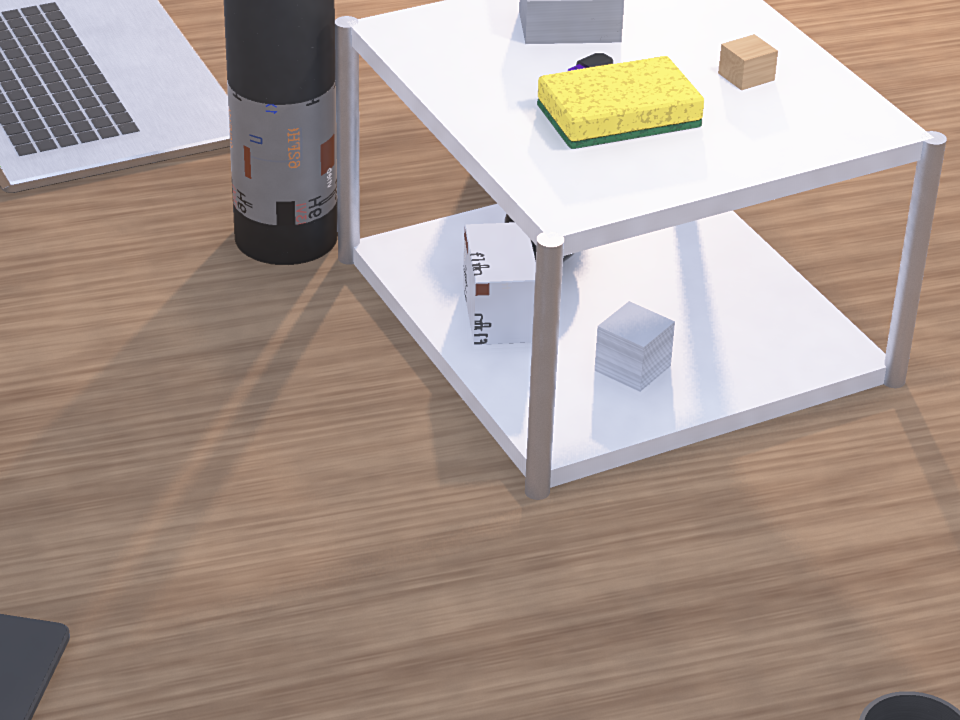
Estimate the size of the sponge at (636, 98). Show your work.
True size ≈ 11.3 cm
Opposite edges: (544, 114), (696, 89)
Size in the image = √((696 − 544)² + (114 − 89)²) = 154 px
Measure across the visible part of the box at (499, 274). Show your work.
True size ≈ 10.0 cm
Opposite edges: (499, 223), (499, 343)
Size in the image = 343 − 223 = 120 px
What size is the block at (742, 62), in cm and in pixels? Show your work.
True size ≈ 4.6 cm
Opposite edges: (718, 70), (777, 53)
Size in the image = √((777 − 718)² + (70 − 53)²) = 61 px
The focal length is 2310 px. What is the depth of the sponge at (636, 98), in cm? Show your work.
Distance = focal length × true size / size in the image = 2310 × 11.3 / 154 = 169.5 cm
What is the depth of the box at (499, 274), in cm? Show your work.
Distance = focal length × true size / size in the image = 2310 × 10.0 / 120 = 192.5 cm
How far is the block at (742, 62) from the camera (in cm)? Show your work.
Distance = focal length × true size / size in the image = 2310 × 4.6 / 61 = 174.2 cm
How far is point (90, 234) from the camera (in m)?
1.962
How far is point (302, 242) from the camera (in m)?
1.922
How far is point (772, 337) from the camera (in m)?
1.839
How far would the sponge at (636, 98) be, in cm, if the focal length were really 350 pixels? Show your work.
Distance = focal length × true size / size in the image = 350 × 11.3 / 154 = 25.7 cm
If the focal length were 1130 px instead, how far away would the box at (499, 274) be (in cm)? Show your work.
Distance = focal length × true size / size in the image = 1130 × 10.0 / 120 = 94.2 cm
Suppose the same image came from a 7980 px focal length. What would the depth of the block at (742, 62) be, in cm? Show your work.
Distance = focal length × true size / size in the image = 7980 × 4.6 / 61 = 601.8 cm
